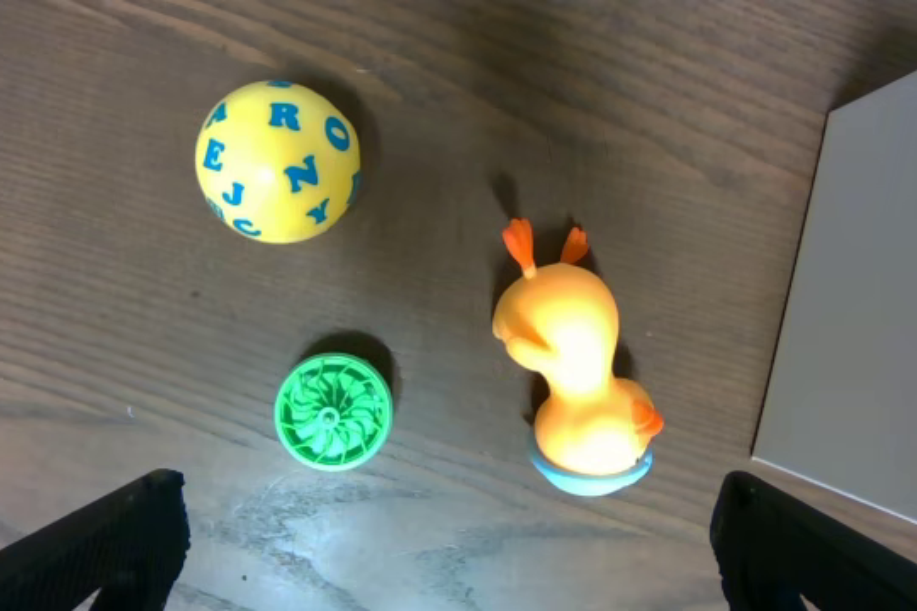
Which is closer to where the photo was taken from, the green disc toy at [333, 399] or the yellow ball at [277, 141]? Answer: the yellow ball
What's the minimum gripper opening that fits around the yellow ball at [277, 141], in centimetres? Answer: 6.2 cm
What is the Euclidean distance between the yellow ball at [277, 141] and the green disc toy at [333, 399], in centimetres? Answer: 10.9 cm
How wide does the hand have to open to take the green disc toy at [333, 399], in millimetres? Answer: 50 mm
